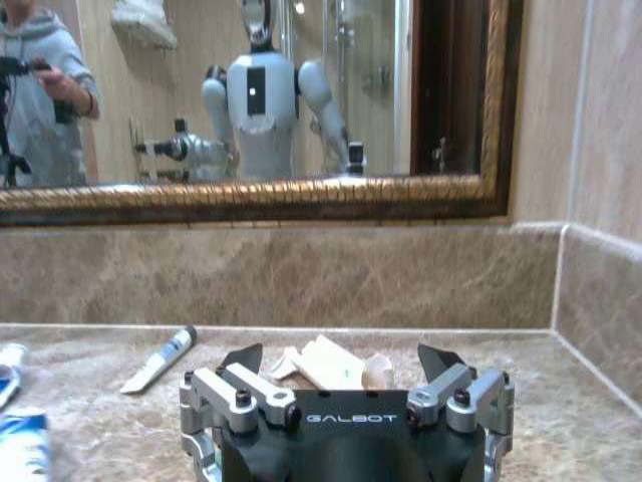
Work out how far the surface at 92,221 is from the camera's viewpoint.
The surface at 92,221 is at a depth of 53.1 cm.
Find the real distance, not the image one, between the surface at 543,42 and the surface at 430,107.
The surface at 543,42 and the surface at 430,107 sit about 99.3 cm from each other.
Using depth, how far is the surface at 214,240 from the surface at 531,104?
A string stretched from the surface at 214,240 to the surface at 531,104 would measure 48.8 cm.
